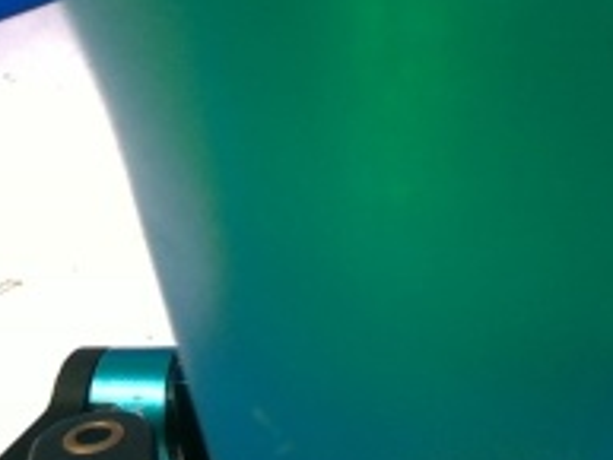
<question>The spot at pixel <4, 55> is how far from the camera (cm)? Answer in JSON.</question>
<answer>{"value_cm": 34.6}</answer>
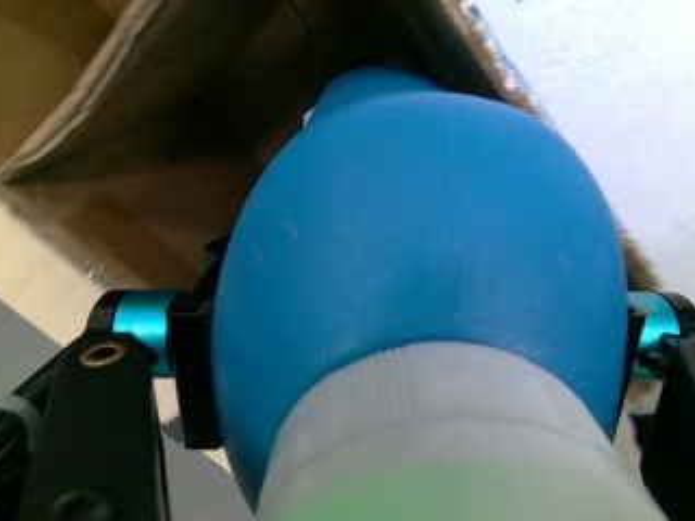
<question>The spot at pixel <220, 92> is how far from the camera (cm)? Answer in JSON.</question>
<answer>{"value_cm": 24.8}</answer>
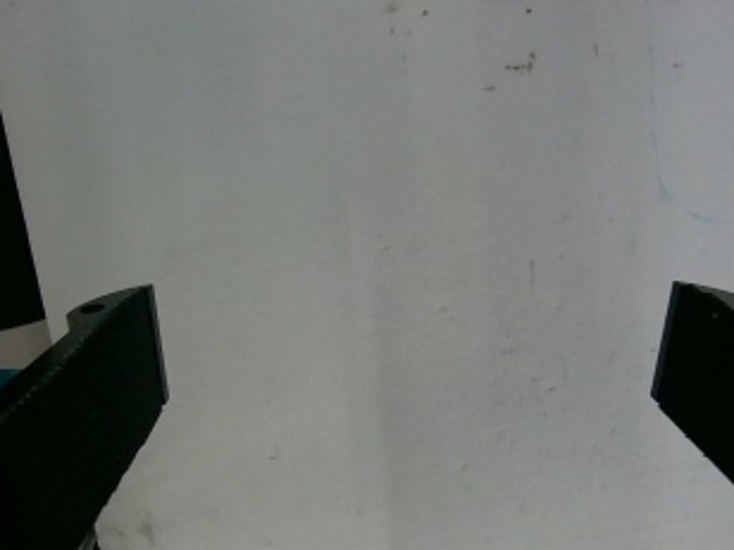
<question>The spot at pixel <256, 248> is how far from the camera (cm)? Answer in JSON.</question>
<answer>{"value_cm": 25.0}</answer>
